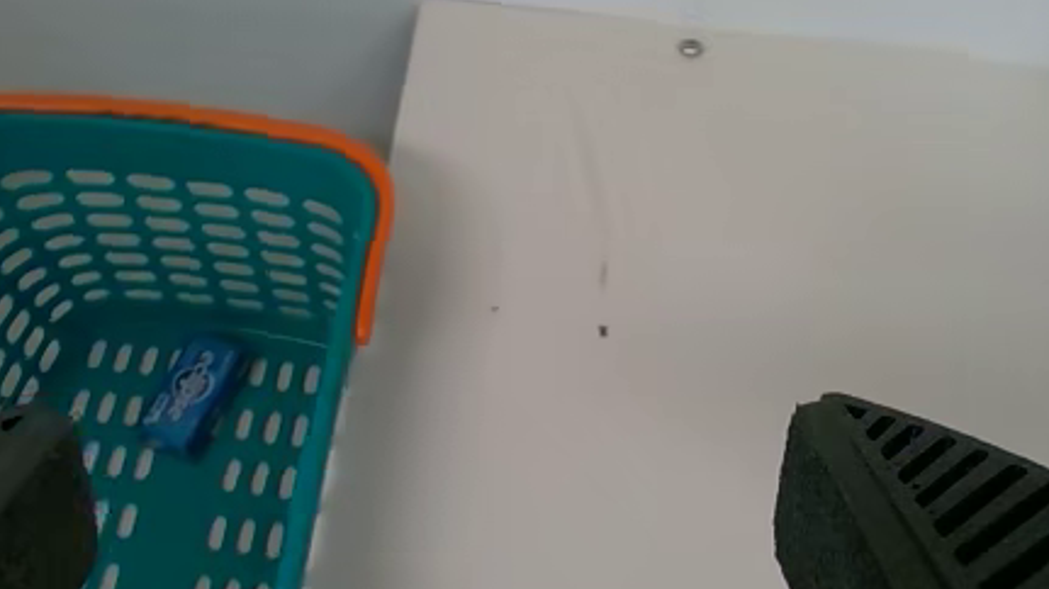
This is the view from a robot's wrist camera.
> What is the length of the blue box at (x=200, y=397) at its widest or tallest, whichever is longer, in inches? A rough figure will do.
close to 3 in
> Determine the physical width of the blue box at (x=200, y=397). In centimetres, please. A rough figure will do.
Probably around 4 cm.
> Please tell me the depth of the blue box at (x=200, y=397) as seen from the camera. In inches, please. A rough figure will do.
The blue box at (x=200, y=397) sits about 24 in away.
